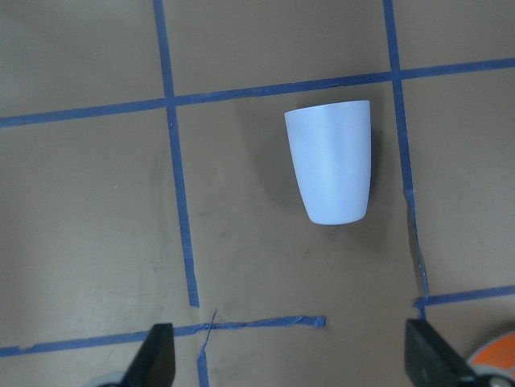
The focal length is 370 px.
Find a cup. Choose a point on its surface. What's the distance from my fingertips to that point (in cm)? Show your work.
Where the fingertips would meet: pixel (287, 329), depth ≈ 16.0 cm
Cup: pixel (330, 161), depth ≈ 32.3 cm
Ahead = object depth − fingertip depth = 32.3 − 16.0 = 16.3 cm
Right of the fingertips ≈ 5.0 cm
Down from the fingertips ≈ -8.6 cm
Distance = √(ahead² + right² + down²) = √(16.3² + 5.0² + (-8.6)²) = 19.1 cm
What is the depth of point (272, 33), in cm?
38.1
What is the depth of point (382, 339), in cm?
39.8
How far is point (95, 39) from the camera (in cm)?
37.9
